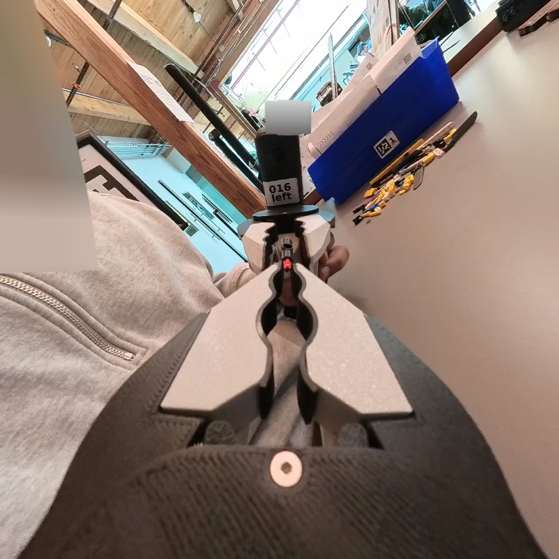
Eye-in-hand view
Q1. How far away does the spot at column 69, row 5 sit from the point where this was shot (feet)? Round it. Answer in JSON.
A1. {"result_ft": 5}

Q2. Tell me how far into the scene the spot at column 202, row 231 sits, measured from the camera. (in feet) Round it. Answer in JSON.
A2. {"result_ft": 16}

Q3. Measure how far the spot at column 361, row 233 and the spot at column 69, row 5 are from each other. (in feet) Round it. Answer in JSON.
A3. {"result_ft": 7}

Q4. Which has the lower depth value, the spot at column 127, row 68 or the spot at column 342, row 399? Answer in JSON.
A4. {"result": "spot at column 342, row 399"}

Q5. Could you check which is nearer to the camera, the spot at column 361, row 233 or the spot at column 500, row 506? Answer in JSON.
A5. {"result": "spot at column 500, row 506"}

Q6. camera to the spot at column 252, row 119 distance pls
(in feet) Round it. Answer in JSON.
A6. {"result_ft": 5}

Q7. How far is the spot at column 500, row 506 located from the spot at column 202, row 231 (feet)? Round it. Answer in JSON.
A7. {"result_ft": 17}

